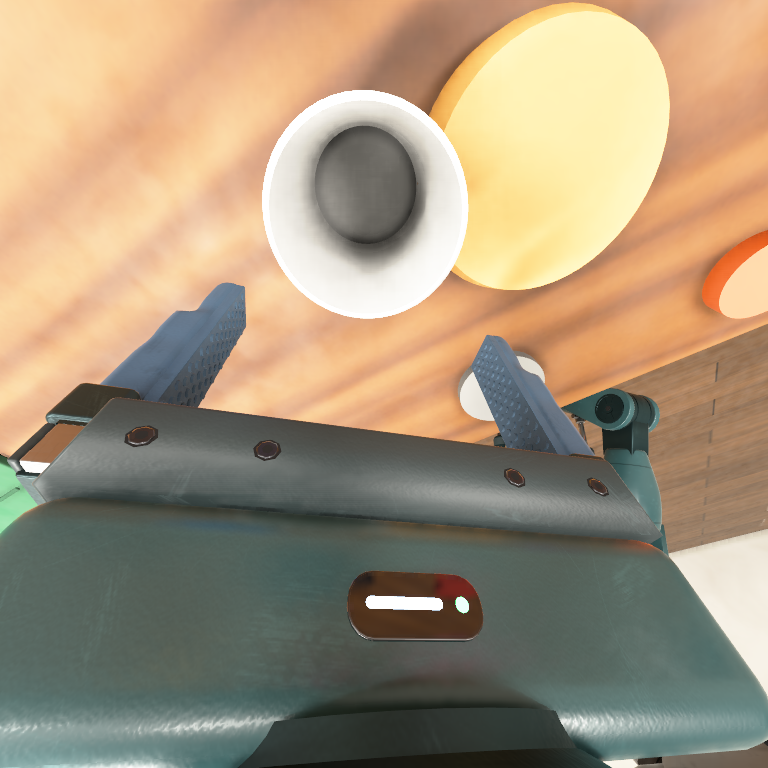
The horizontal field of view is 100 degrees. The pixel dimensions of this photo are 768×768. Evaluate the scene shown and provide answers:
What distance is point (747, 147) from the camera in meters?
0.175

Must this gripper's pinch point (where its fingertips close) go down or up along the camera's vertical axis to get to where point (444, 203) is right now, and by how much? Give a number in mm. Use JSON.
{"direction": "up", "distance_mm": 45}

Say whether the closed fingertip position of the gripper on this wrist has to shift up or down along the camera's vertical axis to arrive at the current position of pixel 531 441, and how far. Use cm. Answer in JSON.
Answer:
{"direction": "down", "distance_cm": 4.5}

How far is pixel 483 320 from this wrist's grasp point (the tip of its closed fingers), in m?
0.117

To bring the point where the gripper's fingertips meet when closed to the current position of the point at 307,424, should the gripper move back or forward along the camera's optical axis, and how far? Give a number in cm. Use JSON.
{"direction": "back", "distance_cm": 8.5}

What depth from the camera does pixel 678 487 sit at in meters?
1.875

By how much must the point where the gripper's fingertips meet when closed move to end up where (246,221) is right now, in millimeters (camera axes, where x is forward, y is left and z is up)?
(35, 73, 69)

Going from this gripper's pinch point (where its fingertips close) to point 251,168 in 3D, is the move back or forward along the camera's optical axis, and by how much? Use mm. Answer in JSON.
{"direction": "forward", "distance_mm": 19}

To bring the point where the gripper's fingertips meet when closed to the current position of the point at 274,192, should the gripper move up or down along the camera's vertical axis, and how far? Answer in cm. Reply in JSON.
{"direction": "up", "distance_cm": 3.8}

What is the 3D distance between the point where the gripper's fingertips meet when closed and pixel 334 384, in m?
0.121

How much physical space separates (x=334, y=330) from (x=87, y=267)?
0.155 m

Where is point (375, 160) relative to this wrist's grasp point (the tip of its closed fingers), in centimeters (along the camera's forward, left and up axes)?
(1.2, -0.2, 8.9)

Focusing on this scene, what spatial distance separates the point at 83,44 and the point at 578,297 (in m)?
0.295

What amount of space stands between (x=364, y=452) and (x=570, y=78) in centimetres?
17.5

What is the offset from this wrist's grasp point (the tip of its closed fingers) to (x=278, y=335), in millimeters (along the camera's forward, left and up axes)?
(82, 70, 10)

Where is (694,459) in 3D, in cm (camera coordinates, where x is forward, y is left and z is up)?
(170.7, -166.4, -40.5)

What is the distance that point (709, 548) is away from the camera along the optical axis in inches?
93.16

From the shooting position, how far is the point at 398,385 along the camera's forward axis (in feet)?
0.878

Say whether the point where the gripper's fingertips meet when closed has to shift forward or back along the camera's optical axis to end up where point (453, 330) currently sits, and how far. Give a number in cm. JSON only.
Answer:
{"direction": "forward", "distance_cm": 8.7}

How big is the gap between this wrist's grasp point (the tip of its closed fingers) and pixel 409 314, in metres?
0.084
